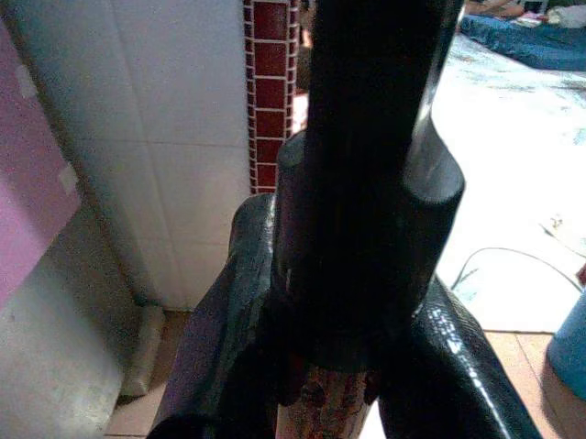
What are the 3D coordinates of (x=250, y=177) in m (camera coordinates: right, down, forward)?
(-0.070, -0.071, 0.631)

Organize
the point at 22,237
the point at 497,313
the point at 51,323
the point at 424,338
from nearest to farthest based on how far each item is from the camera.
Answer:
1. the point at 424,338
2. the point at 22,237
3. the point at 51,323
4. the point at 497,313

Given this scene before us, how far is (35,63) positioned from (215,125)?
257 millimetres

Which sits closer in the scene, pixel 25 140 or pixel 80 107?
pixel 25 140

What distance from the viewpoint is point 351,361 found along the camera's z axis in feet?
0.209

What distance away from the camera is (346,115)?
0.053m

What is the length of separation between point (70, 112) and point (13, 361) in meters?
0.355

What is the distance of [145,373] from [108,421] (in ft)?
0.337

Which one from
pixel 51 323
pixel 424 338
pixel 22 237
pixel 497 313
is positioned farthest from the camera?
pixel 497 313

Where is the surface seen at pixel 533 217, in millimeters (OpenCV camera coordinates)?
(777, -6, 1196)

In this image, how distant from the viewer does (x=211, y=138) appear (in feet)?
1.945

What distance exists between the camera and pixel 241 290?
0.063 meters

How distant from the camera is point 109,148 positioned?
0.613 metres

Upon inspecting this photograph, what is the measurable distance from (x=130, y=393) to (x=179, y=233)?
34.1 centimetres

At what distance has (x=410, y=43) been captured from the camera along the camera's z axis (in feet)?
0.160

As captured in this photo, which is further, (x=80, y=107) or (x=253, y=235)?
(x=80, y=107)

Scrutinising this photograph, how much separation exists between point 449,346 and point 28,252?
522 millimetres

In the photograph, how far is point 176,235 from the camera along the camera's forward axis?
2.435 feet

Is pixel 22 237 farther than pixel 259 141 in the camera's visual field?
No

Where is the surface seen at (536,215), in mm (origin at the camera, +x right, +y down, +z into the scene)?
(795, -12, 1203)

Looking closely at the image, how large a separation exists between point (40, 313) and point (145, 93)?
337mm

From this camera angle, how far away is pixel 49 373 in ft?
1.718

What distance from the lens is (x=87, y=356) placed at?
0.622 meters
